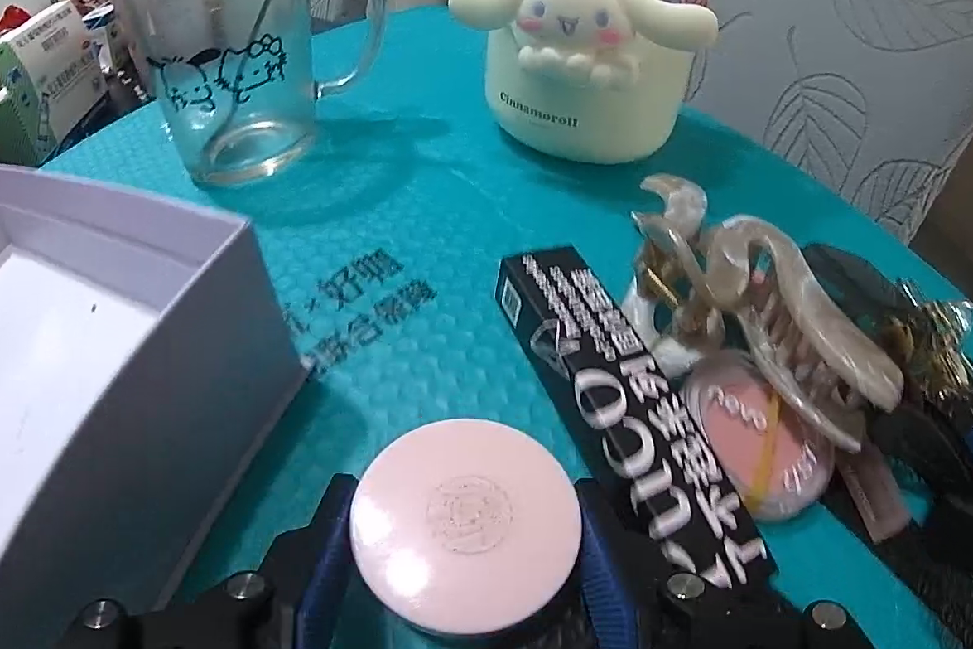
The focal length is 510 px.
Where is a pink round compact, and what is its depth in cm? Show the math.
Pixel: (464, 514)
Edges: (350, 527), (580, 527)
Span in the image = 580 - 350 = 230 px
Actual span ≈ 4.8 cm
Depth = focal length * actual span / span in the image = 510 * 4.8 / 230 = 10.6 cm
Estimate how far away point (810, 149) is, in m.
0.286
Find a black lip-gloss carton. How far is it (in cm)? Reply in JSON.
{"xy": [638, 439], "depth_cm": 11.6}
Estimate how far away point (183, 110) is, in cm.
17.5
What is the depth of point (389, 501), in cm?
10.4
